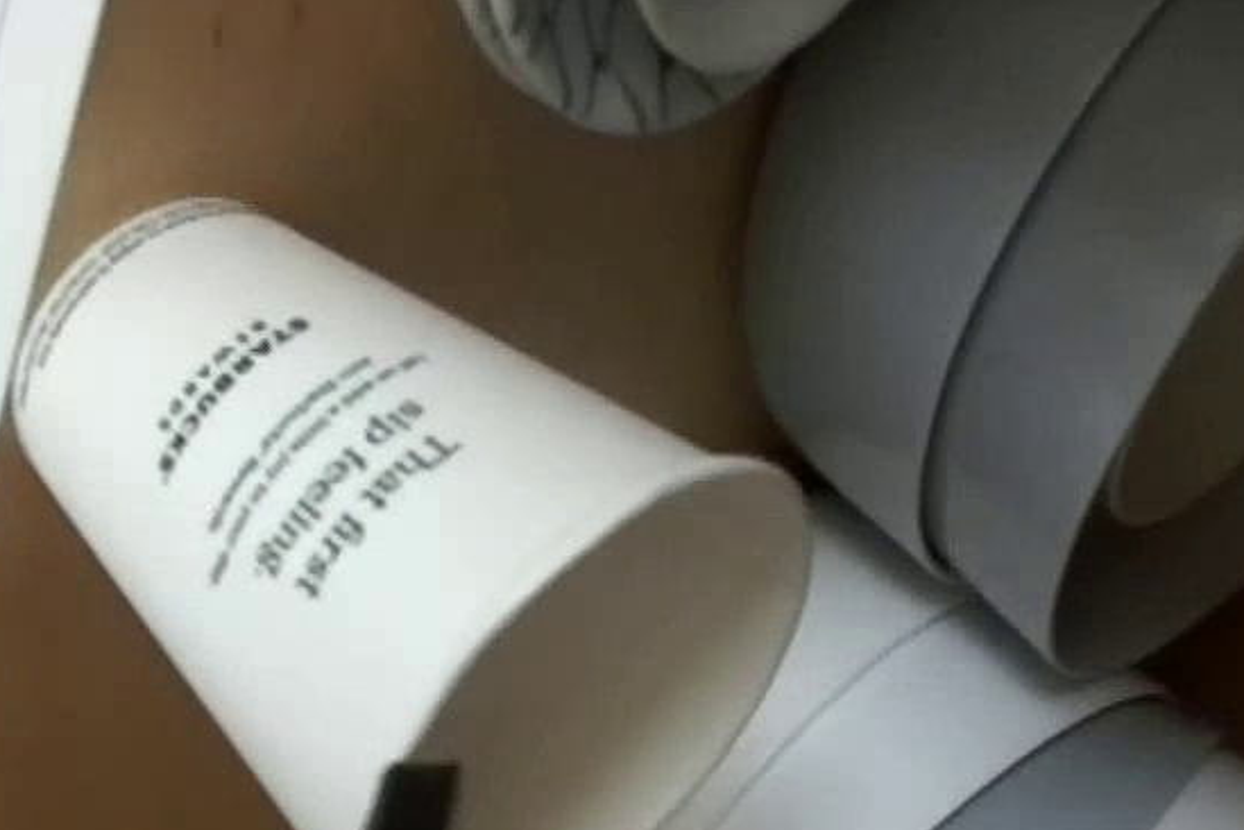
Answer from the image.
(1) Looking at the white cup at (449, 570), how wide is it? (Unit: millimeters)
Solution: About 63 millimeters across.
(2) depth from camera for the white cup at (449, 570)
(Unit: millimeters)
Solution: I'd say 182 millimeters.
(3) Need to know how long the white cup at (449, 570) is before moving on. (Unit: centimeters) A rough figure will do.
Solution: About 11 centimeters.
